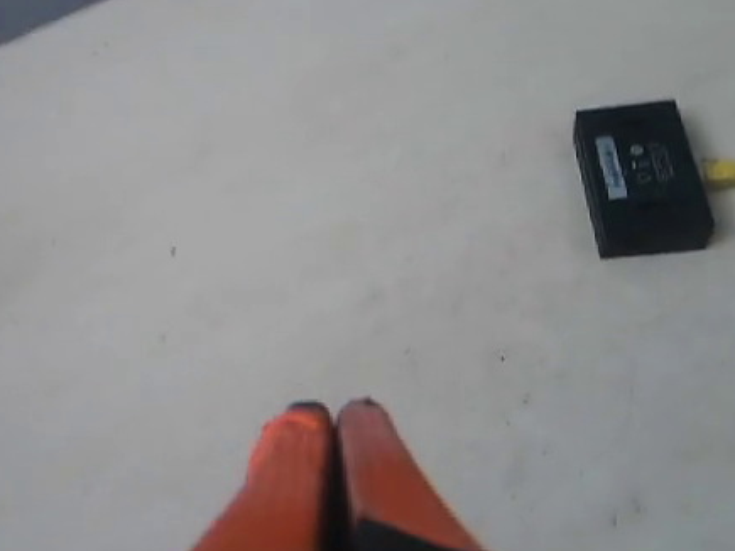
**Question:** How far off is the surface at (70, 436) from whoever took this picture? No need to be exact.
**Answer:** 0.43 m.

**Question:** If you measured straight from the surface at (70, 436) to the surface at (538, 223) with a ruler, what would you get? No need to be exact.
**Answer:** 0.27 m.

**Question:** Of the two, the surface at (61, 32) and the surface at (431, 369), which is closest to the camera?
**Answer:** The surface at (431, 369).

**Question:** Say whether the box at (642, 176) sits closer to the lens than the surface at (250, 19) does.
**Answer:** Yes.

**Question:** How far is it from the surface at (394, 267) over to the box at (642, 176)? No need to be exact.
**Answer:** 0.14 m.

